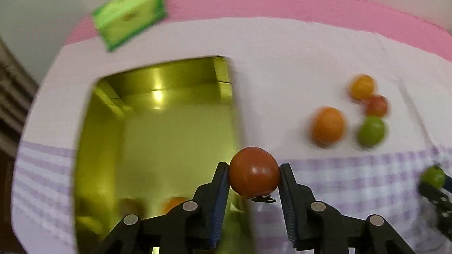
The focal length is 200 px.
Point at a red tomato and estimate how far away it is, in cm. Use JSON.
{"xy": [252, 169], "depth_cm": 10.5}
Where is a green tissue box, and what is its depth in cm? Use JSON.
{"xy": [130, 13], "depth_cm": 25.5}
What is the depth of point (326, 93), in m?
0.24
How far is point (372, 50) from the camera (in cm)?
29.7
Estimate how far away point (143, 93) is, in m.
0.23
